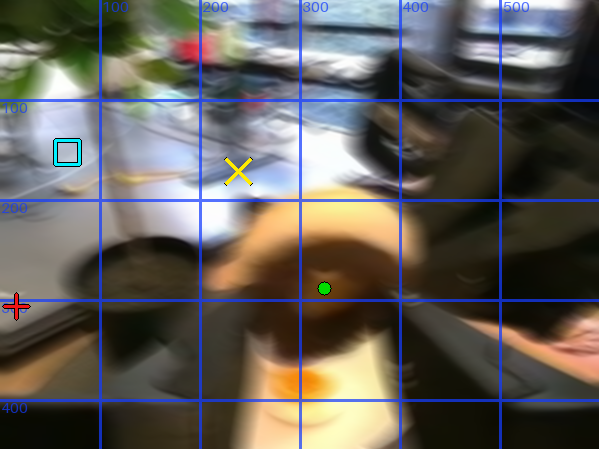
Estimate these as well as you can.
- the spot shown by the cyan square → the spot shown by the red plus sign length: 2.42 m
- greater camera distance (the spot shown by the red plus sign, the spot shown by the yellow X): the spot shown by the yellow X
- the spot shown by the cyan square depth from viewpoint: 4.19 m
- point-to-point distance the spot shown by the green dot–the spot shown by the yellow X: 3.93 m
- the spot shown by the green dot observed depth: 0.11 m
